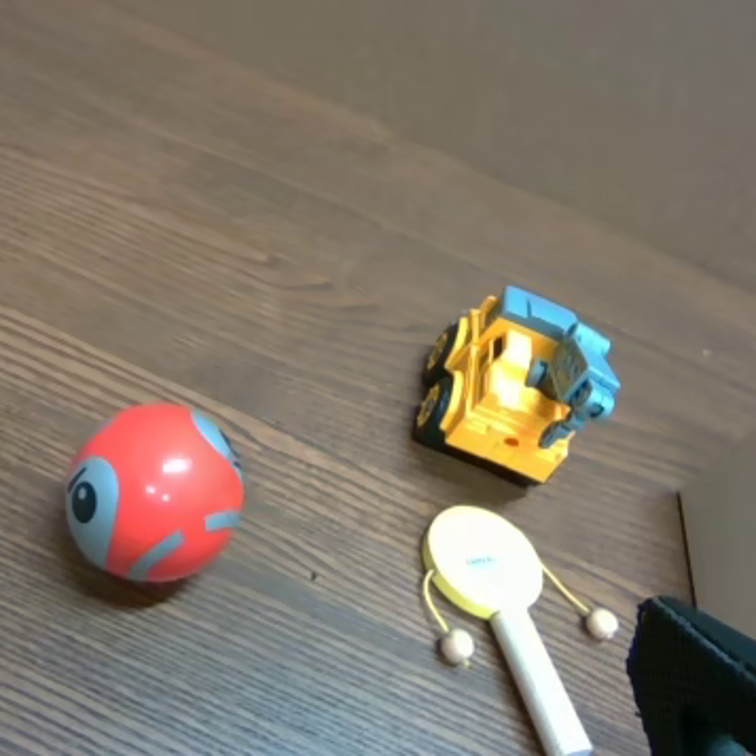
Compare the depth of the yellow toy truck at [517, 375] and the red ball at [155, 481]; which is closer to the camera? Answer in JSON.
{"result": "red ball"}
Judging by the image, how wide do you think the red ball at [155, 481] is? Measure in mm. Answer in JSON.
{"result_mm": 55}
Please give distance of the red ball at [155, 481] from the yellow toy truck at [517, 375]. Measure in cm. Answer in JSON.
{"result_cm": 16.5}
